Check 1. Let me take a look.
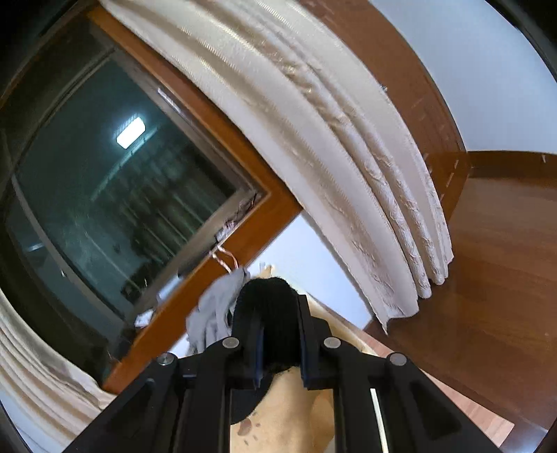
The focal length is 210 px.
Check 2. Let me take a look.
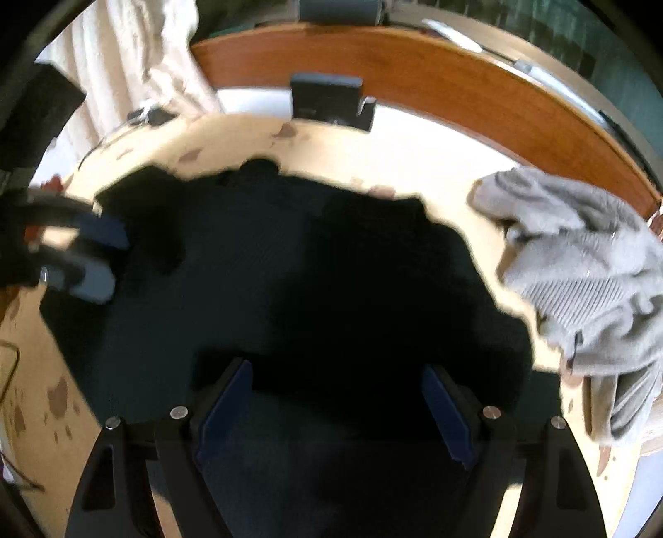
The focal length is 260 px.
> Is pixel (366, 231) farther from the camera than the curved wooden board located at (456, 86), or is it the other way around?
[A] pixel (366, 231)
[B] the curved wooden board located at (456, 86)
B
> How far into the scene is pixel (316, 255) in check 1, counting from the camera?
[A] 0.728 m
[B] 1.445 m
A
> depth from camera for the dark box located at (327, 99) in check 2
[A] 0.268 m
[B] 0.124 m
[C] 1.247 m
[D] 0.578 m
A
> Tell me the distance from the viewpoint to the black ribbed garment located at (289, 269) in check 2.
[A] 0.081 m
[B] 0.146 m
B
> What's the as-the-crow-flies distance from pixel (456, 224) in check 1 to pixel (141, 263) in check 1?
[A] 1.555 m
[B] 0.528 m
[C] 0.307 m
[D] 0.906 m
A
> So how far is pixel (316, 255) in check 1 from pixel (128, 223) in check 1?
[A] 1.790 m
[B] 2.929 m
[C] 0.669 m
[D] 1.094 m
C
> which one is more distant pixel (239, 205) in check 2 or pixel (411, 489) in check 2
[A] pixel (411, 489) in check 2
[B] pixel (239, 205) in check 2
B
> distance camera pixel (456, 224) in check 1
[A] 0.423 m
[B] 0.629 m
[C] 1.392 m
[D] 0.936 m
D
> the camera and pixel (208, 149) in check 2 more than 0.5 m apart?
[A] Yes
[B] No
B
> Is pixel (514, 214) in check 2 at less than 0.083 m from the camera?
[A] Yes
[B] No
B
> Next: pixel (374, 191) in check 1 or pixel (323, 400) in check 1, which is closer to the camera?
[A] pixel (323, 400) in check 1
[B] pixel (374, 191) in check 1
A
